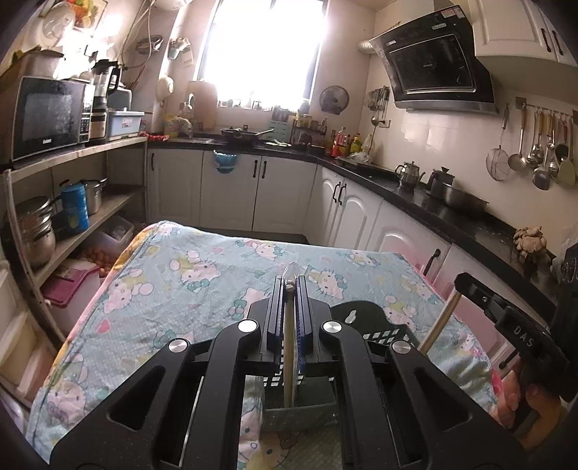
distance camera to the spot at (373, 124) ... 1.75 meters
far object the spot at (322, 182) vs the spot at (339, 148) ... the spot at (339, 148)
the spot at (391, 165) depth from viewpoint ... 1.56 meters
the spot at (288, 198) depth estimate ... 1.65 meters
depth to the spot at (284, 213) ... 1.70 meters
